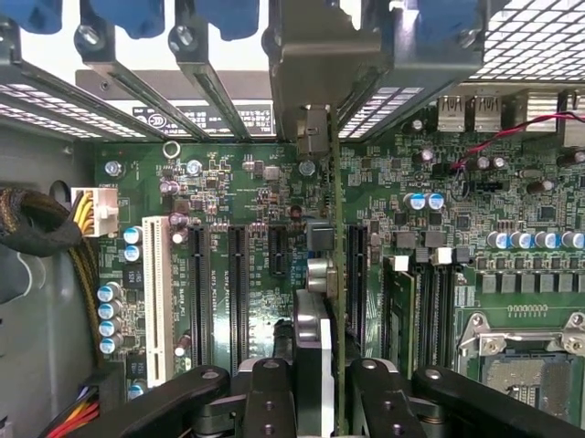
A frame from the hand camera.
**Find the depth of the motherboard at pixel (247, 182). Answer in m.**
0.186

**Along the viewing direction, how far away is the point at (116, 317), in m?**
0.186

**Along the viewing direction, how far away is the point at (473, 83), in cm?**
15.1

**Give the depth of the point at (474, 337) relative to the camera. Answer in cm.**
19.3

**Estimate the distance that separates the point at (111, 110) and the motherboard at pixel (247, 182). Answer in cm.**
7.6

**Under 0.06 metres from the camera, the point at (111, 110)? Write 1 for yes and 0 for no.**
0

